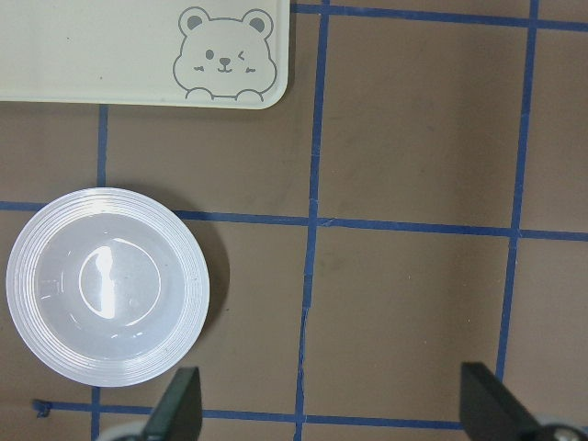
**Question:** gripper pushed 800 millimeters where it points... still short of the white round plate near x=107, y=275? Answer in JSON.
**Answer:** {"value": false}

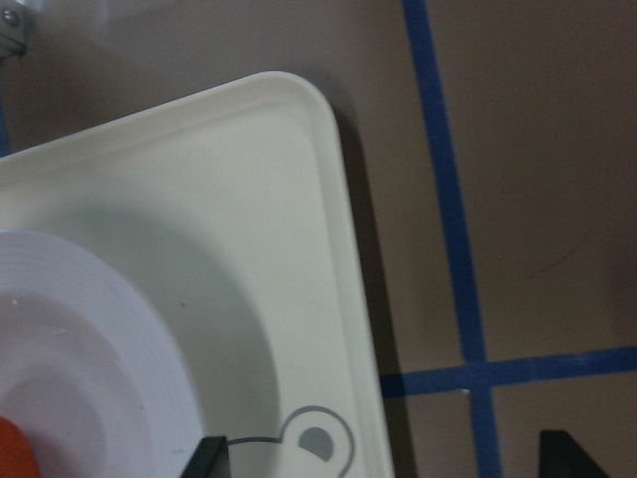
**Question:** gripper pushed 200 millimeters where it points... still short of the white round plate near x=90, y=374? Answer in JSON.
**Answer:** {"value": false}

